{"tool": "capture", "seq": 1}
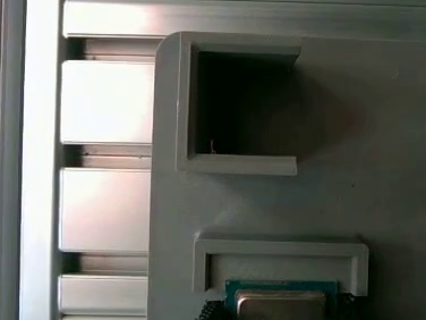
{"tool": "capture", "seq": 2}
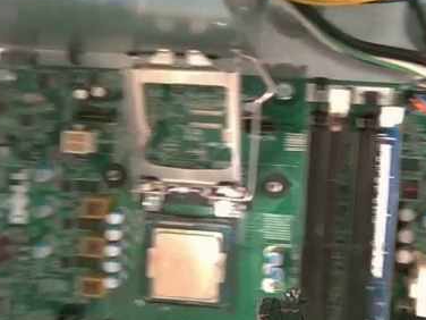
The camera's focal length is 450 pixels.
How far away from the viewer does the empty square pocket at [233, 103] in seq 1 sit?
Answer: Somewhere near 16.0 cm.
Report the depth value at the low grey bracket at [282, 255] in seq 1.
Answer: It's roughly 15.2 cm from the lens.
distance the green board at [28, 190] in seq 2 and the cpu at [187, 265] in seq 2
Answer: ~8.5 cm
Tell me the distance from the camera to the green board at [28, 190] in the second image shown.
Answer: Roughly 22.2 cm.
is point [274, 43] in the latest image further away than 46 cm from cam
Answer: No.
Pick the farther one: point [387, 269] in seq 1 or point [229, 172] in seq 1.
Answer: Point [387, 269] in seq 1.
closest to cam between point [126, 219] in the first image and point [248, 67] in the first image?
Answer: Point [248, 67] in the first image is closest.
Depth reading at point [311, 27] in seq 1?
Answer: Point [311, 27] in seq 1 sits about 16.4 cm away.
